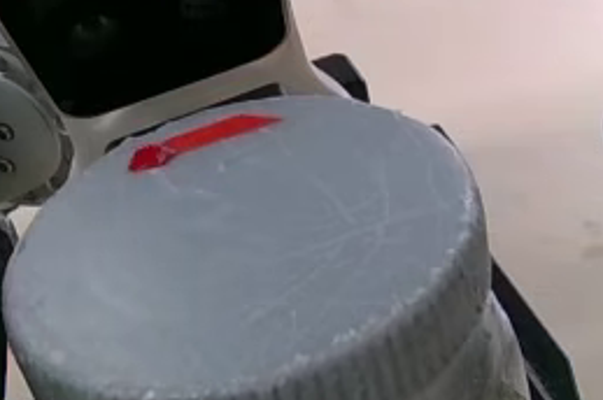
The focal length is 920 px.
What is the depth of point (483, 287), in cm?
7.8
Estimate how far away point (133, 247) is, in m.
0.087
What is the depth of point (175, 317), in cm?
7.5
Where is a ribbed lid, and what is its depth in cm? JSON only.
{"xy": [226, 308], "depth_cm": 7.4}
